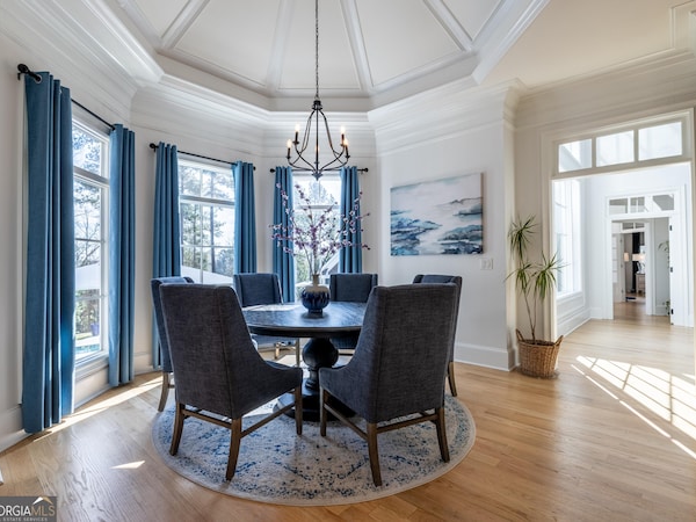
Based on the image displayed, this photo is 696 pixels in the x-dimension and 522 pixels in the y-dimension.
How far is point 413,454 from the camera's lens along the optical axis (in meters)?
2.01

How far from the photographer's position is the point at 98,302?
317cm

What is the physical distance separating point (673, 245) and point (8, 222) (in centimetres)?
824

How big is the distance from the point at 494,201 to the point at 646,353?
104 inches

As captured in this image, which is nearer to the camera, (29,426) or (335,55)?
(29,426)

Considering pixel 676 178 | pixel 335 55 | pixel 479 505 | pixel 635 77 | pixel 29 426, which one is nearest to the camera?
pixel 479 505

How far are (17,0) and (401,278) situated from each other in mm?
3923

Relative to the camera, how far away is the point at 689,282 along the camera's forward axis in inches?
212

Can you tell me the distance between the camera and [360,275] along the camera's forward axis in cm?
369

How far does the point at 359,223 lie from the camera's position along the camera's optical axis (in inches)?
179

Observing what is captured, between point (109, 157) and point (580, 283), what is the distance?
7158 millimetres

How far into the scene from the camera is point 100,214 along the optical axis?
10.6ft

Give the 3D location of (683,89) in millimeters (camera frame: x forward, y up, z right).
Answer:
(2917, 1448, 2845)

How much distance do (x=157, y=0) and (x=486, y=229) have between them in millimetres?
3638

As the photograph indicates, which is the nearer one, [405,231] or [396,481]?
[396,481]

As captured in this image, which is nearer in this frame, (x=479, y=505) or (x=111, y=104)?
(x=479, y=505)

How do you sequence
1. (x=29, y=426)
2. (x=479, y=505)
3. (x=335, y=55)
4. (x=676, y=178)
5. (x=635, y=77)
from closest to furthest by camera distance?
(x=479, y=505)
(x=29, y=426)
(x=635, y=77)
(x=335, y=55)
(x=676, y=178)

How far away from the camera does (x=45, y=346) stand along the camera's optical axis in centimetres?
230

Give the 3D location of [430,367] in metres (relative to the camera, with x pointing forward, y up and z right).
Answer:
(1.82, -0.56, 0.44)

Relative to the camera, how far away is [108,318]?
10.5ft

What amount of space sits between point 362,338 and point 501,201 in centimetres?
258

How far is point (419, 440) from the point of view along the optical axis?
216 centimetres

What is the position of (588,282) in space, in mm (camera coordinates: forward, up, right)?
(6397, -398, 4465)
